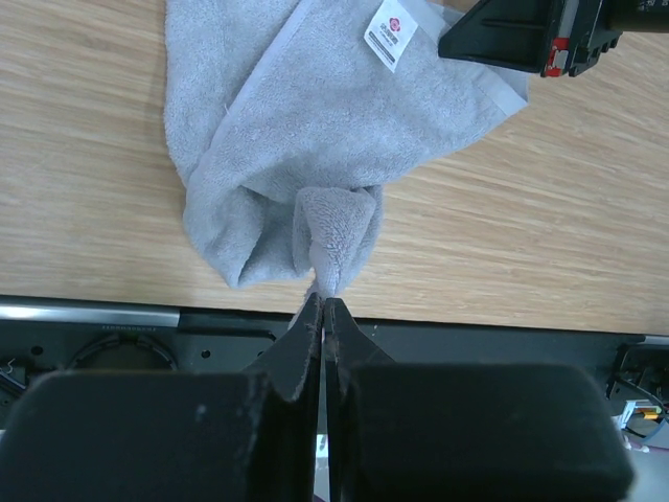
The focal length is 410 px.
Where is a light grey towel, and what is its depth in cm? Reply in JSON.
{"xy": [291, 124], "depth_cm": 24.9}
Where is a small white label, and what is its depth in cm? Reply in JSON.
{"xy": [389, 33], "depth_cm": 26.7}
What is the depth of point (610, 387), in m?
0.477
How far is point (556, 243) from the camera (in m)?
0.391
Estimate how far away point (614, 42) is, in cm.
24.7
